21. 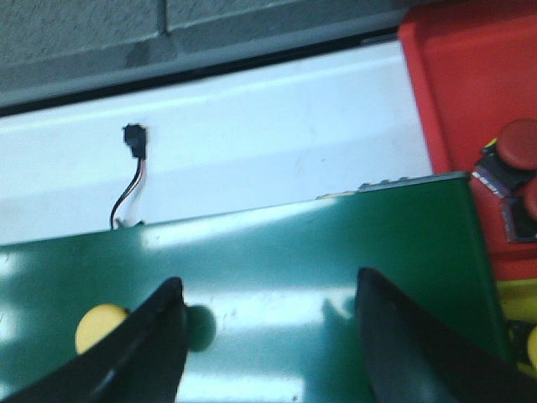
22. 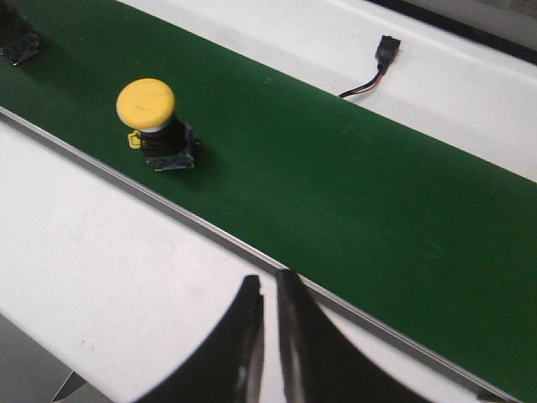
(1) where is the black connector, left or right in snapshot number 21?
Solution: Left.
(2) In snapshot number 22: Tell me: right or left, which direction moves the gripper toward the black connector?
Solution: Right.
